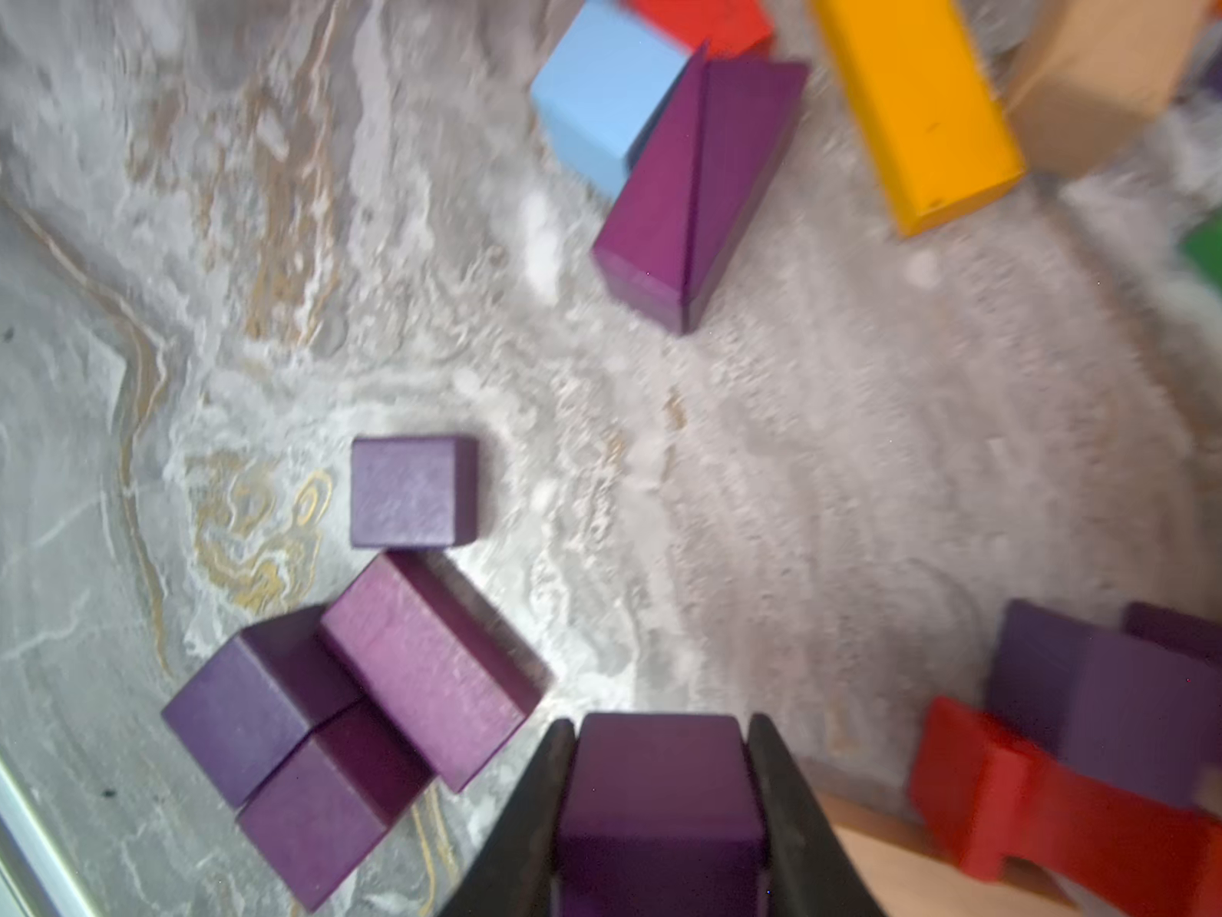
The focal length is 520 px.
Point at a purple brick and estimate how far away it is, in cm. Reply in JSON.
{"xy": [424, 657], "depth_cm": 14.2}
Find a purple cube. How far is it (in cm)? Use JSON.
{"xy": [659, 846], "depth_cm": 7.0}
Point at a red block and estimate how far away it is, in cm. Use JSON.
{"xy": [1160, 859], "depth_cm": 11.7}
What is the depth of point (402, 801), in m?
0.134
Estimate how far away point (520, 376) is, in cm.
15.8
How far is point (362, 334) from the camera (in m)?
0.162
